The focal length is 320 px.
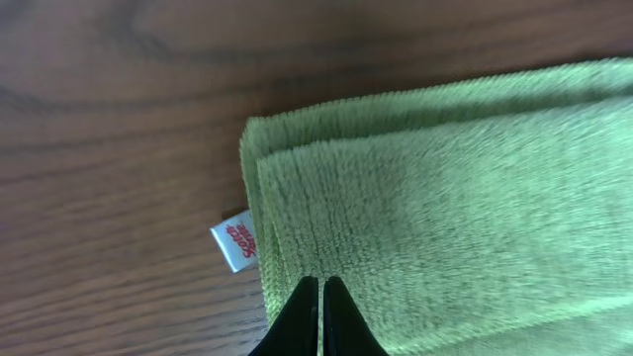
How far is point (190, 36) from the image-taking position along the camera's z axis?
5.84 inches

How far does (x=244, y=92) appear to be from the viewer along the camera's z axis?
14.6cm

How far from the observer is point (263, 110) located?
145 millimetres

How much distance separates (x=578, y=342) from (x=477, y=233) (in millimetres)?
60

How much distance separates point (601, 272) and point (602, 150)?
0.169ft

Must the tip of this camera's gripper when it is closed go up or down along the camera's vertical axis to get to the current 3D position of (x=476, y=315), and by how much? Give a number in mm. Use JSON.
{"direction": "down", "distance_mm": 25}

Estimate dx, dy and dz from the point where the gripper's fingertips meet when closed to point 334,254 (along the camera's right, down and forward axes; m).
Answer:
(0.008, -0.001, 0.043)

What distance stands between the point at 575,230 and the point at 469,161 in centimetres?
5.3

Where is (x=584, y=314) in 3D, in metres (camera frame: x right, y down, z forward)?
(0.112, 0.058, 0.134)

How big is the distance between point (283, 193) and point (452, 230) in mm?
76

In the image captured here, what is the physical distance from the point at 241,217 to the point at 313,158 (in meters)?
0.041

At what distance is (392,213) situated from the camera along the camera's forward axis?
0.459ft

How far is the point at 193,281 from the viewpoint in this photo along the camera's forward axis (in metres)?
0.143

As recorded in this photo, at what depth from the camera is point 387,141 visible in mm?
139

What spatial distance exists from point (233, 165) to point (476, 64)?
117 millimetres

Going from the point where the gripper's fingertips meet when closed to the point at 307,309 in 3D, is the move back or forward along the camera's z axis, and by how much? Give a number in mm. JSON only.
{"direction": "back", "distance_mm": 24}

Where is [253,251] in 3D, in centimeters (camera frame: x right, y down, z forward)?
(-2.8, 3.2, 14.1)

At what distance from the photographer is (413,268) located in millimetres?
140

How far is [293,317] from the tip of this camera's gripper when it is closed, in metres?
0.028

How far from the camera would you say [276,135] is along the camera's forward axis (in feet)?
0.463

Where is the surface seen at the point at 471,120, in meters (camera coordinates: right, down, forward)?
(0.066, -0.025, 0.139)

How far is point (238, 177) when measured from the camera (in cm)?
14.4
